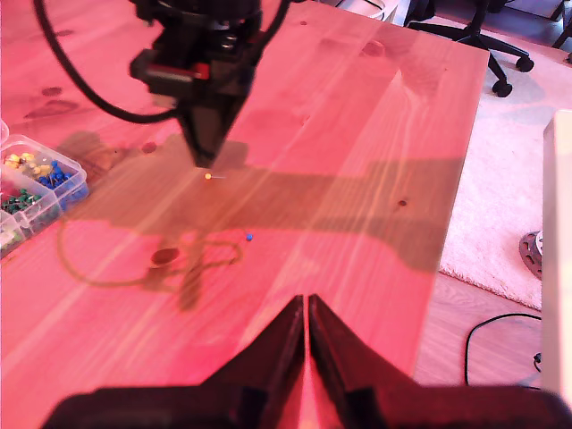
* **the spot at pixel (62, 176) camera distance:** 0.258 m
* **depth of the spot at pixel (105, 183):** 0.271 m
* **depth at the spot at pixel (248, 27):** 0.216 m
* **distance camera to the spot at pixel (46, 285):** 0.216 m
* **which nearer the spot at pixel (503, 169) vs the spot at pixel (396, 190):** the spot at pixel (396, 190)
* **distance the spot at pixel (105, 183) to the spot at pixel (46, 285):** 0.081 m
